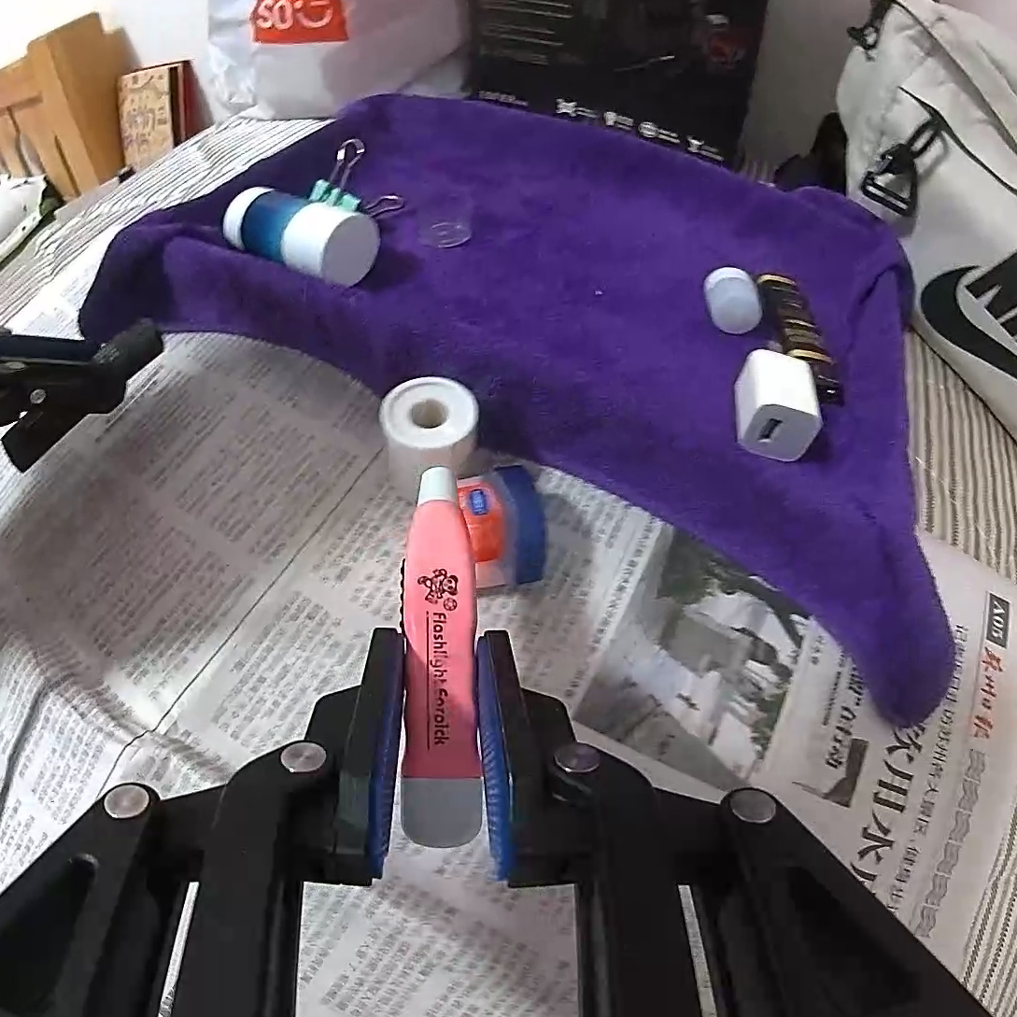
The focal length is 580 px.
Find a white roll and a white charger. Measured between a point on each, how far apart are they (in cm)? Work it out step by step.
White roll: pixel (430, 419), depth ≈ 17.8 cm
White charger: pixel (778, 416), depth ≈ 17.1 cm
Difference in the image plane ≈ 11.9 cm
Depth difference = 17.8 - 17.1 = 0.7 cm
Straight-line distance = sqrt(difference in the image plane^2 + depth difference^2) = sqrt(11.9^2 + 0.7^2) = 11.9 cm
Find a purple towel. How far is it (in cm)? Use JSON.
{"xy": [570, 314], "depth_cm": 23.0}
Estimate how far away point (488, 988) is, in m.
0.10
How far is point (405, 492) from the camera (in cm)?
18.8
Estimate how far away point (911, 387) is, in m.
0.21
